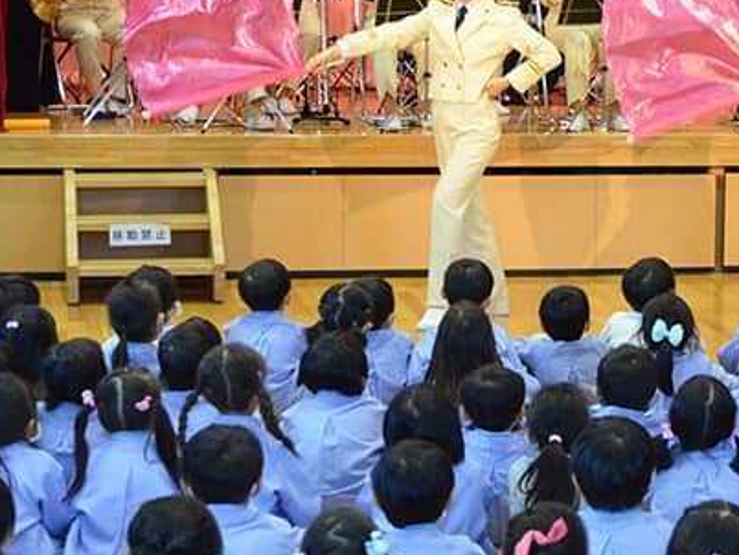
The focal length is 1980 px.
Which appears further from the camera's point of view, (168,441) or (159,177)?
(159,177)

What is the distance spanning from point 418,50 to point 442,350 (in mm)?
5797

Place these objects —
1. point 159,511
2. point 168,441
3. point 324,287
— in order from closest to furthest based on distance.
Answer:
point 159,511 → point 168,441 → point 324,287

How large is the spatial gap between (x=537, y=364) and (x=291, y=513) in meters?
1.30

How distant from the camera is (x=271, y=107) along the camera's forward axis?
34.0 feet

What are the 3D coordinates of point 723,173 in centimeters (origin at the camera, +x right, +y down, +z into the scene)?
(177, -52, 982)

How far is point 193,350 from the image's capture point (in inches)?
217

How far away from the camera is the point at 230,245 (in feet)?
31.6

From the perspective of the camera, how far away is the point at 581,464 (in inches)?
170

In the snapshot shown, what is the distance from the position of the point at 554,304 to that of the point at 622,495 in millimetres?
1813

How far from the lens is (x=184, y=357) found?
5.51m

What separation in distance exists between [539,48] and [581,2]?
76.1 inches

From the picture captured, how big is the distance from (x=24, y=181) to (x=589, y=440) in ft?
18.7

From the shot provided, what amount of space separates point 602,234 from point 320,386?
4498mm

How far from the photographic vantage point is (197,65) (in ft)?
27.1

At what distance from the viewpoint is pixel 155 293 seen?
246 inches

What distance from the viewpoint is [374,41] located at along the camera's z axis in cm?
849

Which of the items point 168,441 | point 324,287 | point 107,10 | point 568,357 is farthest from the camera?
point 107,10

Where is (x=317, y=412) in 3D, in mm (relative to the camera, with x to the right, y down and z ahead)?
(-145, 374, 5541)

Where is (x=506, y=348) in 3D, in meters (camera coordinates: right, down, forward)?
(0.44, 0.23, 6.39)

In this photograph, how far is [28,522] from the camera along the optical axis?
17.0ft

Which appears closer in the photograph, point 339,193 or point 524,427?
point 524,427

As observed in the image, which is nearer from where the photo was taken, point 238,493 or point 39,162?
point 238,493
